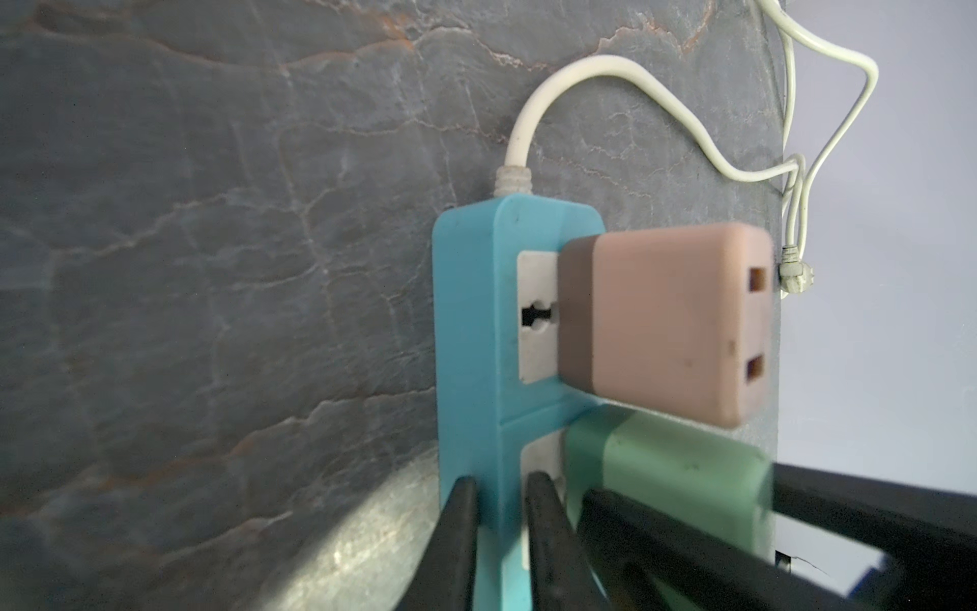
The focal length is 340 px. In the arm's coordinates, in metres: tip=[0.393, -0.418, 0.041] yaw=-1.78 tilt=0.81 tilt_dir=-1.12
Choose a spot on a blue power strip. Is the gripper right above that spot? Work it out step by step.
Blue power strip: at (496, 412)
Where the gripper would land: (492, 498)
Gap right in the image ≈ -0.003 m
Gap up in the image ≈ 0.024 m
Image right, in the arm's axes = (cos(yaw), sin(yaw)) = (cos(-1.78), sin(-1.78)) = (-0.208, -0.978)
Image up, in the arm's axes = (-sin(yaw), cos(yaw)) = (0.978, -0.208)
Move = gap right × image right + gap up × image up = -0.003 × (-0.208, -0.978) + 0.024 × (0.978, -0.208) = (0.024, -0.002) m
New position = tip + move = (0.393, -0.418) + (0.024, -0.002) = (0.417, -0.420) m
Distance to move = √(0.024² + (-0.002)²) = 0.024 m
Lined up (within 0.02 m)? 0.024 ≥ 0.02, so no
